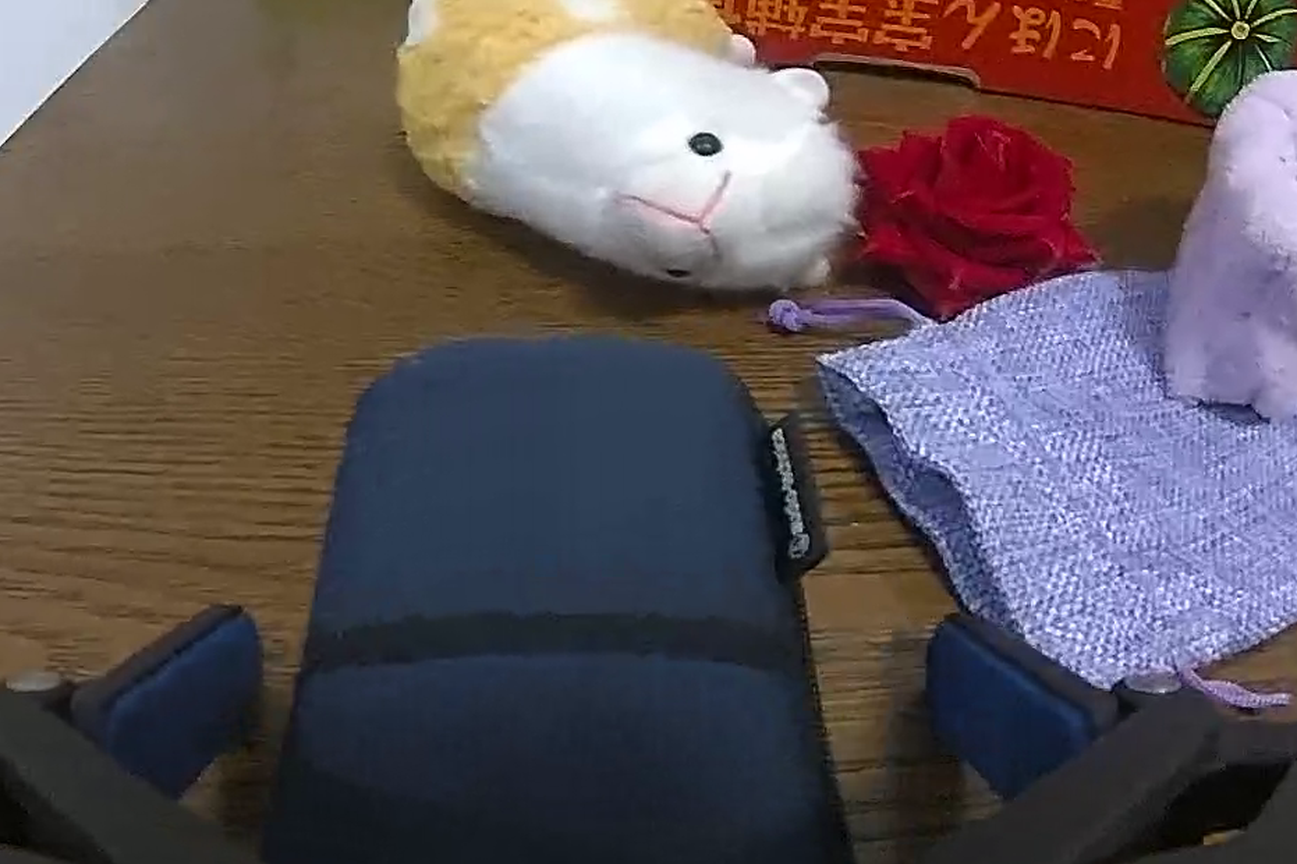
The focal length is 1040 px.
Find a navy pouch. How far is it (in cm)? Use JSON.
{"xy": [559, 694], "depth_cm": 12.5}
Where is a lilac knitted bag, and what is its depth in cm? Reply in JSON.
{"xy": [1124, 524], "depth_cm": 16.8}
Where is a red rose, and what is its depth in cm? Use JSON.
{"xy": [961, 209], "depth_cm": 22.0}
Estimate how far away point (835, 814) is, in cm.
11.9
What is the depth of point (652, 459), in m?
0.16
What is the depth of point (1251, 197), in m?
0.17
